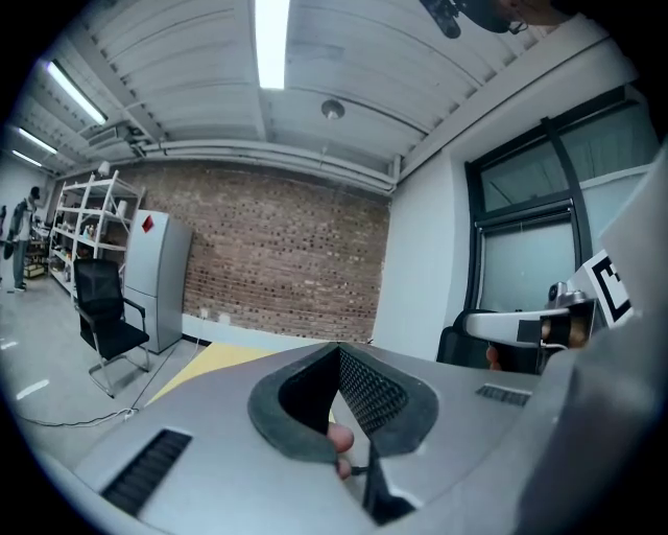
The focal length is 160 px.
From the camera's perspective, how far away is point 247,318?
1.727 metres

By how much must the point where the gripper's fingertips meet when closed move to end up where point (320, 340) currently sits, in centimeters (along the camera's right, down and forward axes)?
(-19.8, 91.8, 181.8)

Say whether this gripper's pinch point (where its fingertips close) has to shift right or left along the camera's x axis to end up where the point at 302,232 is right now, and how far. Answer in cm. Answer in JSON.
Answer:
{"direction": "left", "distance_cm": 42.2}

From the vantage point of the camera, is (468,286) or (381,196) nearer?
(468,286)

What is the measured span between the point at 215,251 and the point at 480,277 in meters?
2.762

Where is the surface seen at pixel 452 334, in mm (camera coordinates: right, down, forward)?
(738, 441, 817)

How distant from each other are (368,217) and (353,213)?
0.769 ft

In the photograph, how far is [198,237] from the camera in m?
1.597

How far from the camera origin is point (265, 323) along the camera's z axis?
5.825ft

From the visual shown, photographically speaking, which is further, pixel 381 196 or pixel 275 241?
pixel 381 196

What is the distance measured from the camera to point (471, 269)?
109.9 cm

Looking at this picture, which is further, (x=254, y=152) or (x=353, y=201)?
(x=353, y=201)

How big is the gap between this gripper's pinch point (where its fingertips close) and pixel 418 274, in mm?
1585

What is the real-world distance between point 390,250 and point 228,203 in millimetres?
2206

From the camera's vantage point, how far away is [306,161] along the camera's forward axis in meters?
1.637

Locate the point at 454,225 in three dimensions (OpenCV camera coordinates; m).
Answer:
(0.979, -0.331, 1.101)

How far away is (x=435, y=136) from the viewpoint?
117.7 cm

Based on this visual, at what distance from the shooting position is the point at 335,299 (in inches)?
78.23

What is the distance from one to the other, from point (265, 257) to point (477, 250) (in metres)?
2.176

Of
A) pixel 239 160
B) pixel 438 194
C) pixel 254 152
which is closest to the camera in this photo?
pixel 438 194

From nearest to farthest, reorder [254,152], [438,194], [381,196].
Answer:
[438,194]
[254,152]
[381,196]

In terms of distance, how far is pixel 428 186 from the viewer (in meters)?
1.455

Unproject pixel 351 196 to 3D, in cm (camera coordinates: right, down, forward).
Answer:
(21.6, -94.6, 207.5)

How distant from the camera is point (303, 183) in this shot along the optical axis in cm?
192.3

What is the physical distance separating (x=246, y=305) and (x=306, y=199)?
5.006ft

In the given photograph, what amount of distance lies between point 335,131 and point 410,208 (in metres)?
1.282

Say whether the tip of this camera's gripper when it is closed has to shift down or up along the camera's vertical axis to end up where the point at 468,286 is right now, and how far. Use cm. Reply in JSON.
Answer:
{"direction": "down", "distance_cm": 12.9}
